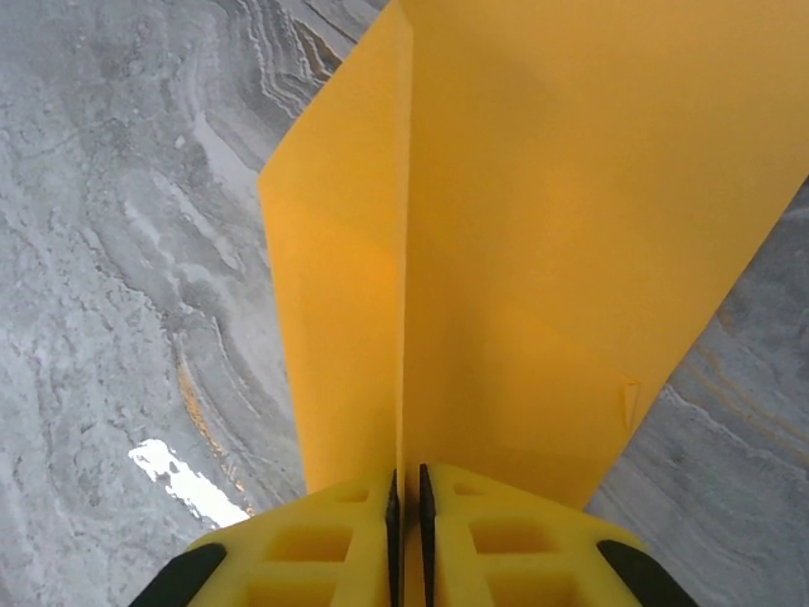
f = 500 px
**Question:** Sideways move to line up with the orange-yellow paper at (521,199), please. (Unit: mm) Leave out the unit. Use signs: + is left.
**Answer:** -22

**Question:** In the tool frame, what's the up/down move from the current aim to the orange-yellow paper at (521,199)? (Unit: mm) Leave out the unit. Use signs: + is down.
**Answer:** -48

